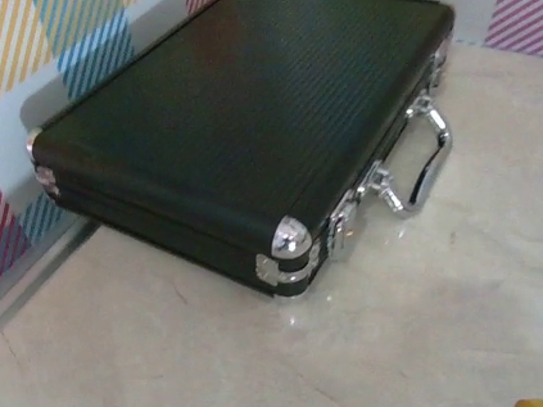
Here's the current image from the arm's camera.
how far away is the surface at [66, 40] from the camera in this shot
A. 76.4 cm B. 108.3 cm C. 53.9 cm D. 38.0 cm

D.

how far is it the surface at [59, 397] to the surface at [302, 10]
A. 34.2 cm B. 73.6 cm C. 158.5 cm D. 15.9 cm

A.

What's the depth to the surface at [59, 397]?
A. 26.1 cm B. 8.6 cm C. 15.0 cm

A.

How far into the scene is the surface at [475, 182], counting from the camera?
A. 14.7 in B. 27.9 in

A.

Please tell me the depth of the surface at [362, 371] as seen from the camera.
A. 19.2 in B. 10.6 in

B.

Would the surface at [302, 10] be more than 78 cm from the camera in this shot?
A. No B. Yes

A.

